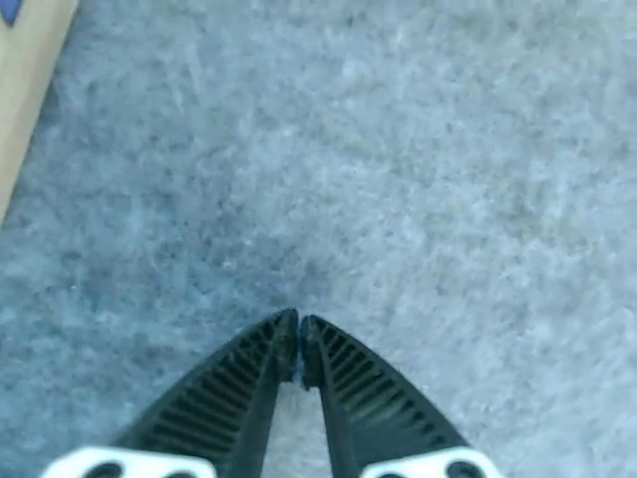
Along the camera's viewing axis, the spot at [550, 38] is 15.0 centimeters out.
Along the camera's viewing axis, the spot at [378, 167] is 13.9 centimeters out.
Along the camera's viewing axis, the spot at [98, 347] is 12.6 centimeters out.
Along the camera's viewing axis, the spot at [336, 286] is 13.4 centimeters out.
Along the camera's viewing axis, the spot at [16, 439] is 12.1 centimeters out.
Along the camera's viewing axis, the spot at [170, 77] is 13.6 centimeters out.
